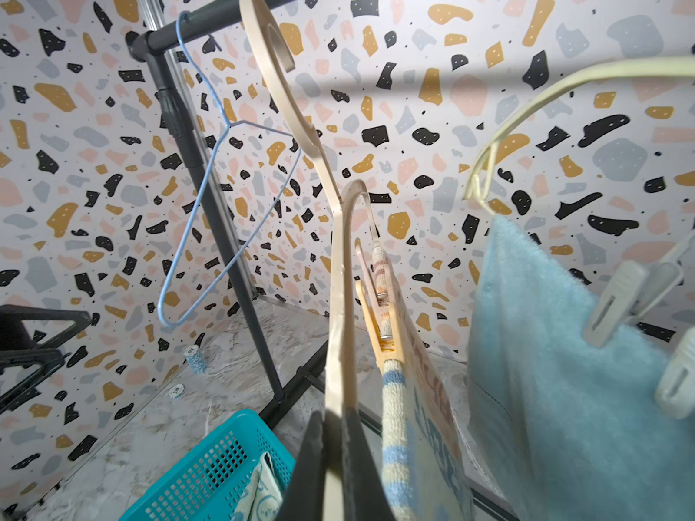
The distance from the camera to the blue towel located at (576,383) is 8.6 inches.
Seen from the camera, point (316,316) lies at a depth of 37.1 inches.
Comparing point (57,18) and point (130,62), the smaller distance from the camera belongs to point (57,18).
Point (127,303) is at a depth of 29.2 inches.
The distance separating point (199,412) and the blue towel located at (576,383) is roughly 30.5 inches.
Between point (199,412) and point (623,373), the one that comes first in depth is point (623,373).
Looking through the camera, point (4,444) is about 22.6 inches away.
